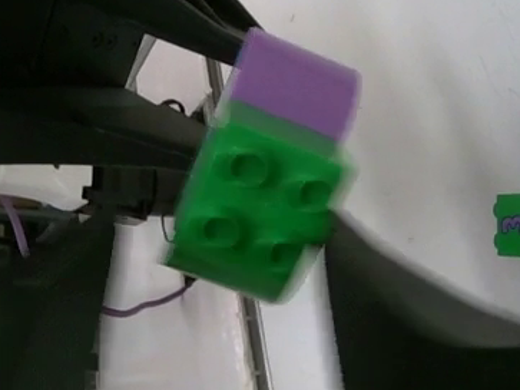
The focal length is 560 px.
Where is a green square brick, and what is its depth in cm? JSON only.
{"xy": [265, 179], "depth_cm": 12.2}
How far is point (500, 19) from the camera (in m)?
0.337
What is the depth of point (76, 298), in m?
0.110
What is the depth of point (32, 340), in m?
0.088
